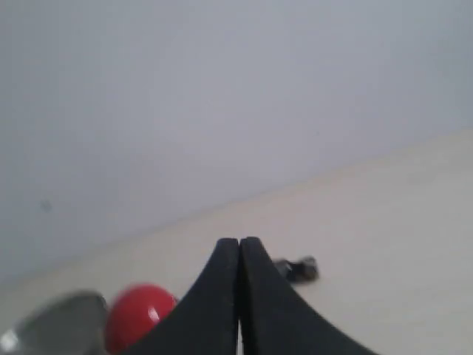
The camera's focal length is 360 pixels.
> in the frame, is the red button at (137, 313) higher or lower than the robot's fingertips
lower
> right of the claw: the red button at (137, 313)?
no
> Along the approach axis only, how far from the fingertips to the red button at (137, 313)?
236 millimetres
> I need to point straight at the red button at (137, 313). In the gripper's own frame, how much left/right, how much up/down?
left 112 millimetres, down 236 millimetres
